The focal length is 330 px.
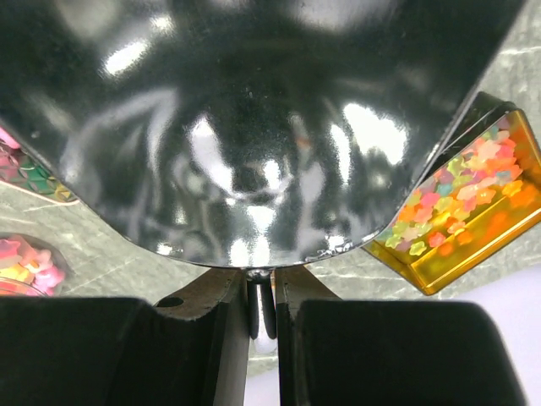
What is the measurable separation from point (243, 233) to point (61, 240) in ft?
0.93

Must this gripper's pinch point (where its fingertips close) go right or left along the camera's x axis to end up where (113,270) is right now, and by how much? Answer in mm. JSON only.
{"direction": "left", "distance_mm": 160}

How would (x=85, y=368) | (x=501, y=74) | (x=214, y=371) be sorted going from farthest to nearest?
(x=501, y=74)
(x=214, y=371)
(x=85, y=368)

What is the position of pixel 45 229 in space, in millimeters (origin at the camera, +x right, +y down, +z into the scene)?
(-205, 25, 289)

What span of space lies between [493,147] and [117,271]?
1.278ft

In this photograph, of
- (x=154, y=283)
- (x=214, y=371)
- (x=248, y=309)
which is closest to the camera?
(x=214, y=371)

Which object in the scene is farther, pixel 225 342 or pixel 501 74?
pixel 501 74

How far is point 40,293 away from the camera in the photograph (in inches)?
12.03

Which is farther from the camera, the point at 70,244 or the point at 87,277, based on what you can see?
the point at 87,277

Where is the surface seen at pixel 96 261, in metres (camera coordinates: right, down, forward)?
(-0.177, 0.059, 0.323)

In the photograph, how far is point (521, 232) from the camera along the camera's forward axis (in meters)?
0.36

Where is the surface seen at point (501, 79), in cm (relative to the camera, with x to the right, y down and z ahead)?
(20.3, -11.1, 29.7)

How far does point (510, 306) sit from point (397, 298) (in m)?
0.20

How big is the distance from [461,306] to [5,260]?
0.34 meters

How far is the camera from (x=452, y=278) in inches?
15.12

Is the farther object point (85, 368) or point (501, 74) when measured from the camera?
point (501, 74)

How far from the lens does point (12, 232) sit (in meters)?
0.28

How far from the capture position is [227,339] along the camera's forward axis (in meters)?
0.07

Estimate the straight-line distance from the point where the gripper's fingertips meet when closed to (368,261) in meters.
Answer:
0.29

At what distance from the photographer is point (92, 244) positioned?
0.31 meters

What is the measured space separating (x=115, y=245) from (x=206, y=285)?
265mm

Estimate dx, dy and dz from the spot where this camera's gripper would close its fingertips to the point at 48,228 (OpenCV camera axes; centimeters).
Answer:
(-19.6, 0.5, 14.0)

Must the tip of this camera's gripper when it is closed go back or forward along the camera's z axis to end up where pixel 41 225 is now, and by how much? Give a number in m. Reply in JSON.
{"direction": "forward", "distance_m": 0.137}

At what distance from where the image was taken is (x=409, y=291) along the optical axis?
0.47 meters

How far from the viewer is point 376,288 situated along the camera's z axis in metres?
0.45

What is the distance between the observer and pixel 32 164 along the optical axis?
23.5cm

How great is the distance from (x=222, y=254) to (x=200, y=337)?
40 millimetres
